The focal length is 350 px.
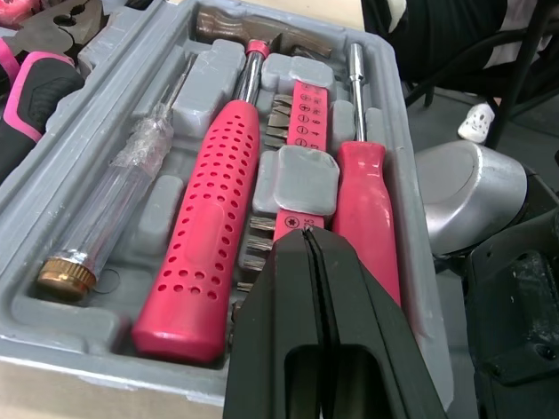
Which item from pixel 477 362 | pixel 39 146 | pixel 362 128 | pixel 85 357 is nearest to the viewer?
pixel 85 357

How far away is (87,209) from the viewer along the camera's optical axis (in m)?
0.106

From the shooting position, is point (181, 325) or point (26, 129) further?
point (26, 129)

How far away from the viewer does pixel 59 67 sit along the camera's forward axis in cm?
13.8

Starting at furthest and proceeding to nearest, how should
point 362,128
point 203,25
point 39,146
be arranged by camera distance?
point 203,25, point 362,128, point 39,146

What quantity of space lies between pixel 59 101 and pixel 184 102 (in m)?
0.047

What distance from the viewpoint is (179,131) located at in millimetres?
140

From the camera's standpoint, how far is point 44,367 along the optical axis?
0.079 meters

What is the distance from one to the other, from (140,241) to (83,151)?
0.037 metres

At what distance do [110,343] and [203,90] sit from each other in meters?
0.108

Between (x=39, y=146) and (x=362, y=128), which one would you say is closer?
(x=39, y=146)

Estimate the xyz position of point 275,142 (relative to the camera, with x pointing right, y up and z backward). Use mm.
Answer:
(-1, 28, -145)

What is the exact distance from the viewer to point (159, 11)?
0.592 feet

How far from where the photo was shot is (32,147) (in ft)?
0.392

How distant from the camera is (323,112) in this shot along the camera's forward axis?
0.158 m

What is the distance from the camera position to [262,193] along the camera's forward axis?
0.400ft

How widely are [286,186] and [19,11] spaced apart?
157 mm

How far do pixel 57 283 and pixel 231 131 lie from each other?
0.260 feet

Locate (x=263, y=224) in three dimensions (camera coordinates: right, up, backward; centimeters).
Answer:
(-0.5, -0.5, -11.8)

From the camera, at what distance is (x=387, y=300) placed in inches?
2.59

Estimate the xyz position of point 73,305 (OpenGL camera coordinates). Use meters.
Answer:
(-0.057, -0.027, -0.095)

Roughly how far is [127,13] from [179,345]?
168 millimetres
